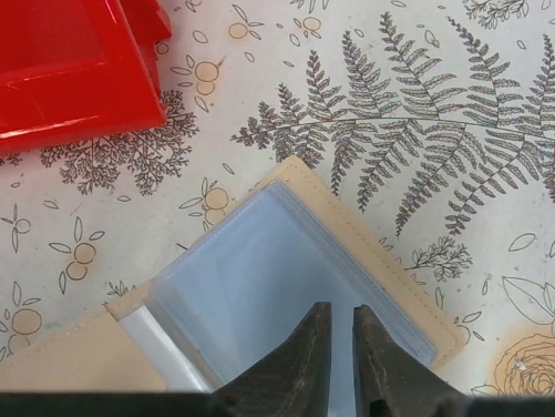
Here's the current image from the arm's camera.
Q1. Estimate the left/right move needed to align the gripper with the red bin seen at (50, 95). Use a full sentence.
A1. The lateral shift required before the jaws line up with the red bin seen at (50, 95) is 10.6 cm to the left.

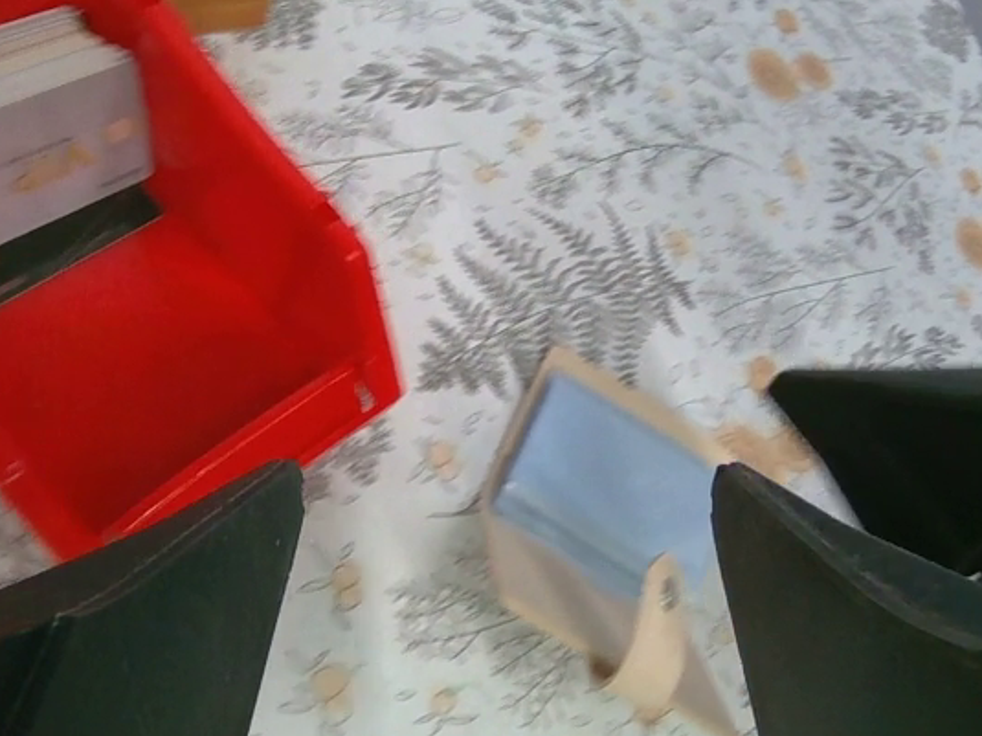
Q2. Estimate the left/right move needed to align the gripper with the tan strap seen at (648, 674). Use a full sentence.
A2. The lateral shift required before the jaws line up with the tan strap seen at (648, 674) is 4.2 cm to the right.

